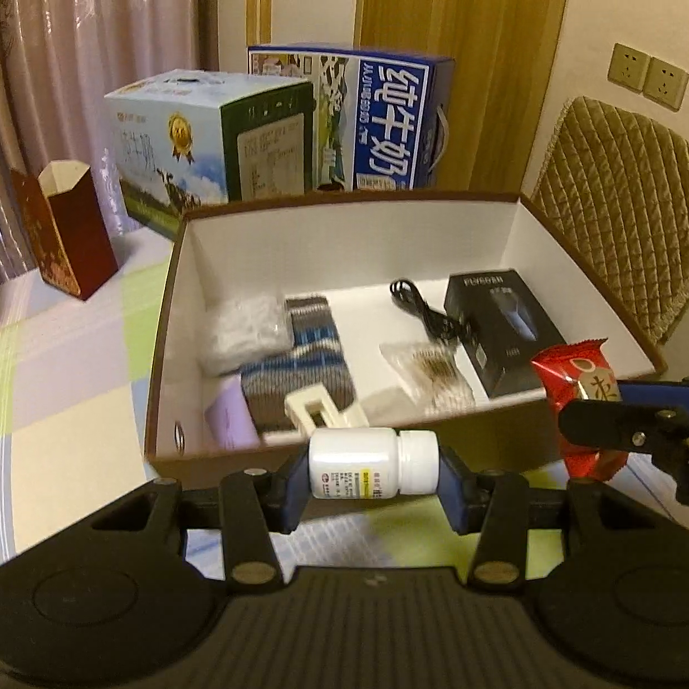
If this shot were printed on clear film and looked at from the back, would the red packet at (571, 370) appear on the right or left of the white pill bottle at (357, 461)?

Left

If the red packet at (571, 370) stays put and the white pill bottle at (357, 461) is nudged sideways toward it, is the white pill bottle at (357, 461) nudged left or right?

Right

